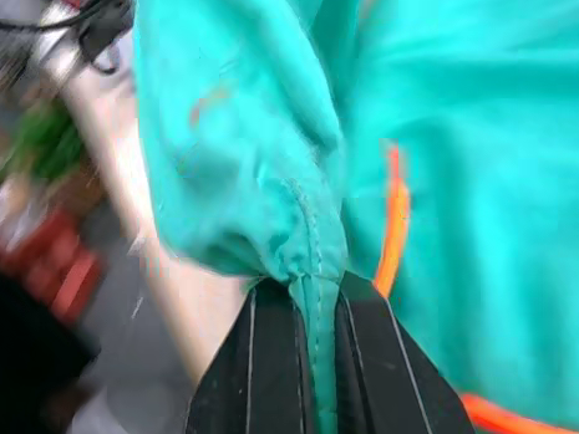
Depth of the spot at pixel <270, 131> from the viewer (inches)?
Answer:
Looks like 3.9 in.
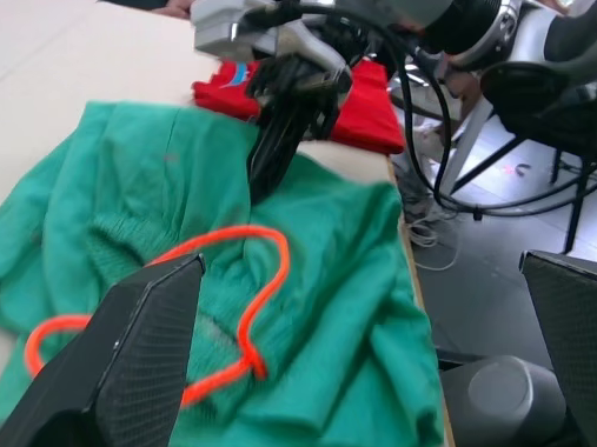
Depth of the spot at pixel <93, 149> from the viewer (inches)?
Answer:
Looks like 12.1 in.
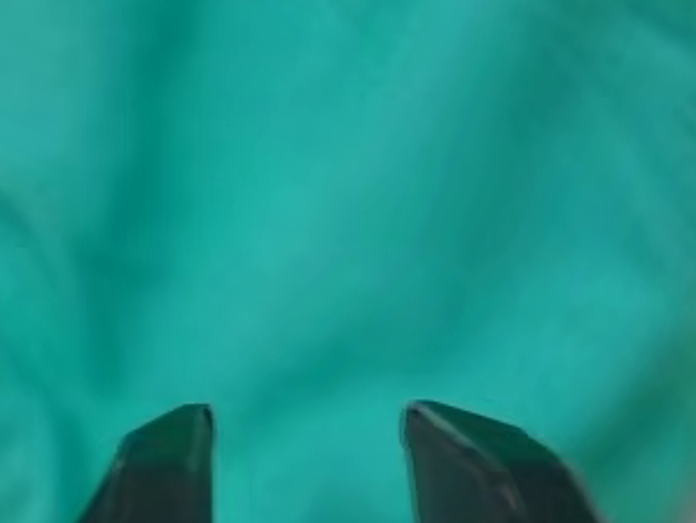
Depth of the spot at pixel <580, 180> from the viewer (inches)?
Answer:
Looks like 5.1 in.
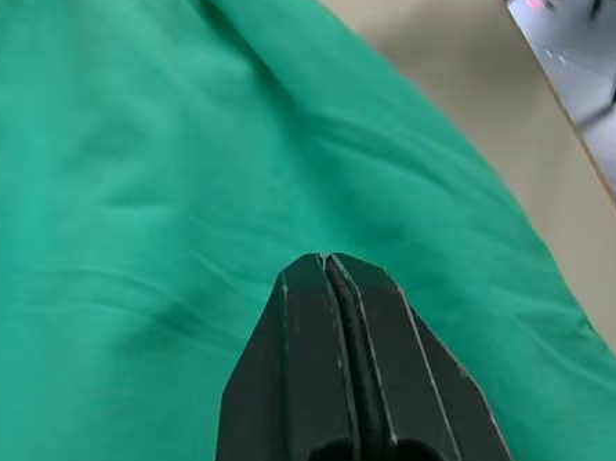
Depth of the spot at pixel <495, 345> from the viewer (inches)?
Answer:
Looks like 4.6 in.
